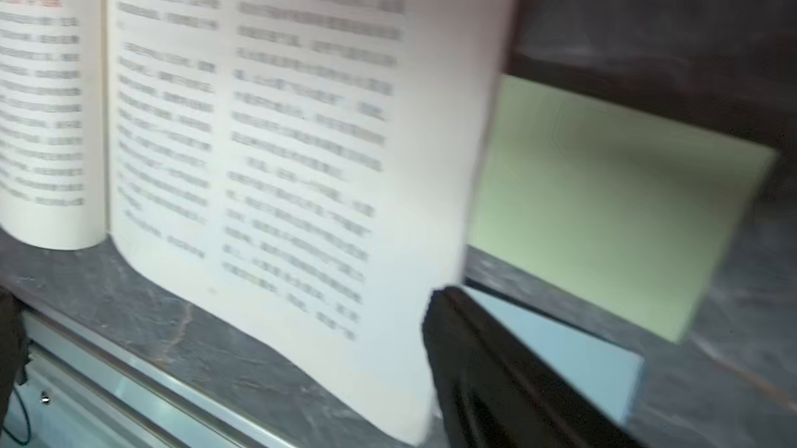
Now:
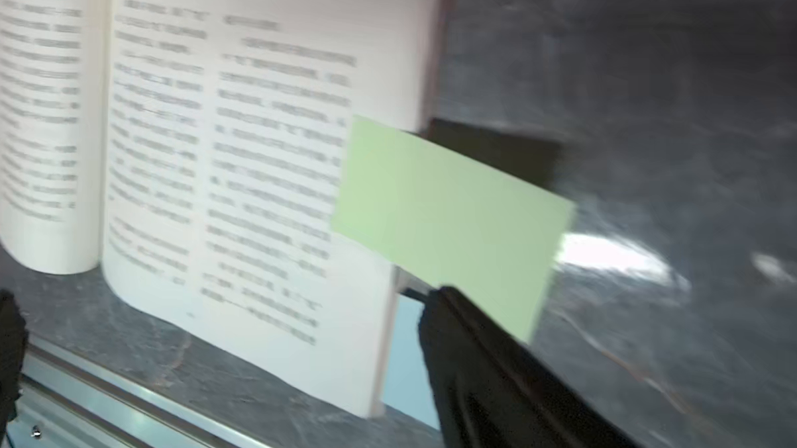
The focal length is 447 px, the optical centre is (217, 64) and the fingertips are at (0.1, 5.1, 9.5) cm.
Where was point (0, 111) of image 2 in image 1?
out of view
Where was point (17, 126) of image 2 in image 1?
[5, 101]
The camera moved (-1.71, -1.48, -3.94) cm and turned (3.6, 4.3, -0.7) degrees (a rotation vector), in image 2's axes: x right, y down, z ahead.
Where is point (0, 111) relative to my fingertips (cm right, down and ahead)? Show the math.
Match in image 1: out of view, so can't triangulate
Depth ≈ 27.3 cm
Right of the camera ≈ -13.2 cm
Down from the camera ≈ 2.7 cm
Offset = (right, down, depth) - fingertips = (-13.2, 2.7, 27.3) - (0.1, 5.1, 9.5) = (-13.3, -2.4, 17.8) cm
Between the fingers? no
